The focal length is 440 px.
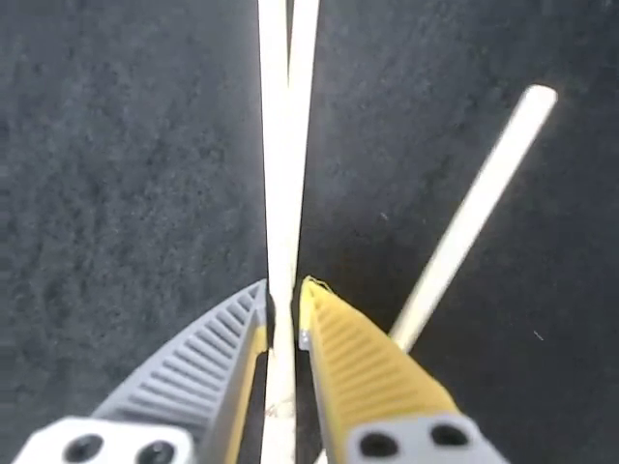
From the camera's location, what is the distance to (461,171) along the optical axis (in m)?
0.108

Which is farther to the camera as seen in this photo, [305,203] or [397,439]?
[305,203]

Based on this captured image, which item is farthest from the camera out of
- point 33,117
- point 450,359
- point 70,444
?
point 450,359

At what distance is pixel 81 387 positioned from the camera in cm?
12.9

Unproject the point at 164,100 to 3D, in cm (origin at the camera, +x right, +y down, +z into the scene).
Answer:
(-3.1, -2.9, 10.1)

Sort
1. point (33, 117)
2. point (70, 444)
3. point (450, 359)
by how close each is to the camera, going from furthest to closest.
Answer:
point (450, 359) > point (33, 117) > point (70, 444)

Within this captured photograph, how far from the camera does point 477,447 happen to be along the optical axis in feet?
0.237

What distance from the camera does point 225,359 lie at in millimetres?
97

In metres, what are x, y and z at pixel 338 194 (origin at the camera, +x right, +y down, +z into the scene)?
(0.010, -0.008, 0.110)

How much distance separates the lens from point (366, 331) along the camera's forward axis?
105mm

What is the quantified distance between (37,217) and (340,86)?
82mm

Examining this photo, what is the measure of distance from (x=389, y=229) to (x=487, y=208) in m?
0.025

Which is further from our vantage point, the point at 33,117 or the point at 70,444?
the point at 33,117

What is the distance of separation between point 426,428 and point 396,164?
0.059 metres

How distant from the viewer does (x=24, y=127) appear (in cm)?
10.3

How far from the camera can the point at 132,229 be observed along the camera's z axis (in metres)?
0.113

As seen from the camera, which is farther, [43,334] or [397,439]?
[43,334]

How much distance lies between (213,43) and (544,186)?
86mm

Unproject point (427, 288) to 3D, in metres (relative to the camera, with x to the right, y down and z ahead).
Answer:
(0.035, 0.017, 0.120)

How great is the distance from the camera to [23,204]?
0.360 ft

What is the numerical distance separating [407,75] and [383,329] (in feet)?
0.225

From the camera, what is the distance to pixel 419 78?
3.95 inches

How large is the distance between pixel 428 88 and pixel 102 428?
0.094m
